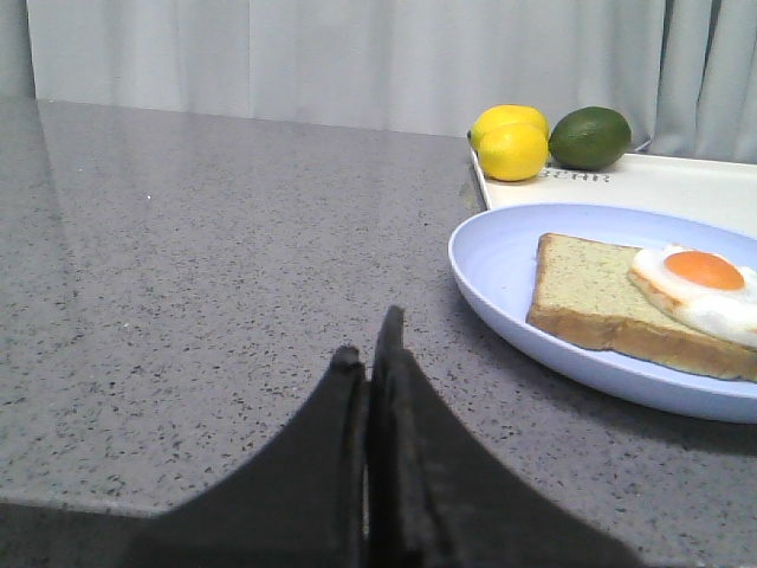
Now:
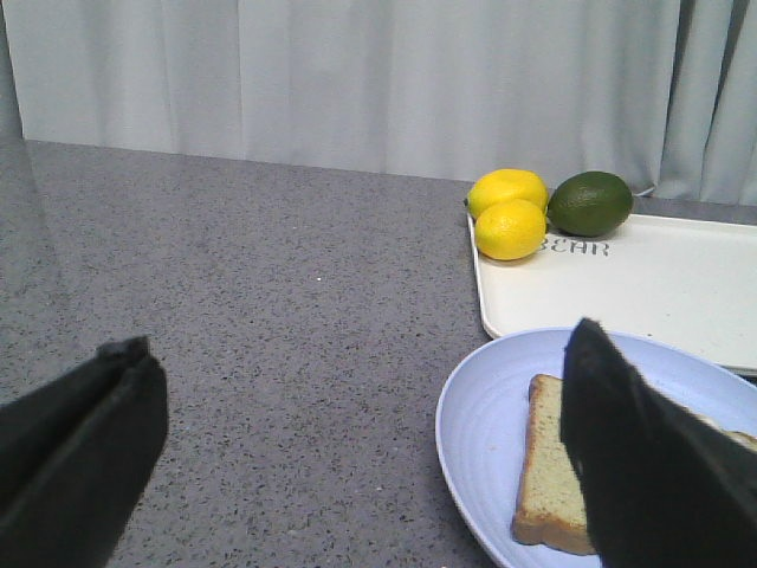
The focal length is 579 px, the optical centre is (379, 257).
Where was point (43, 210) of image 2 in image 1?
[55, 142]
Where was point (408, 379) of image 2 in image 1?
[418, 249]
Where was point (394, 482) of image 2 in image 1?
[408, 308]
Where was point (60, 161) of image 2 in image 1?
[72, 115]
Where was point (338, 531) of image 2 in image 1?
[355, 336]
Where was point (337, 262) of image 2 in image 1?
[344, 179]
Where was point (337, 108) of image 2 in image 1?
[342, 64]
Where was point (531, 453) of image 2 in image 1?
[543, 275]
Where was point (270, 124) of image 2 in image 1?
[276, 82]
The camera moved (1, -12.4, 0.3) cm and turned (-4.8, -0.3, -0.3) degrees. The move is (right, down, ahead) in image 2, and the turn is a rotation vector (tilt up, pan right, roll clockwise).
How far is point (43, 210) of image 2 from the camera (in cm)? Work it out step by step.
In image 1: (55, 142)
Lens distortion: small
With the camera's turn undone = (55, 142) rotated by (4.8, 0.3, 0.3) degrees = (53, 89)
Disparity in y = 89 - 210 = -121 px
Pixels from centre = 89 - 257 = -168 px
Depth = (focal length * move down - pixels from centre * move ahead) / disparity = (579 * (-12.4) - (-168) * 0.3) / (-121) = (-7179.6 - (-50.4)) / (-121) = -7129.2 / (-121) = 58.9 cm
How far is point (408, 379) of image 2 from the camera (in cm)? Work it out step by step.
In image 1: (418, 249)
Lens distortion: small
With the camera's turn undone = (418, 249) rotated by (4.8, 0.3, 0.3) degrees = (421, 201)
Disparity in y = 201 - 379 = -178 px
Pixels from centre = 201 - 257 = -56 px
Depth = (focal length * move down - pixels from centre * move ahead) / disparity = (579 * (-12.4) - (-56) * 0.3) / (-178) = (-7179.6 - (-16.8)) / (-178) = -7162.8 / (-178) = 40.2 cm
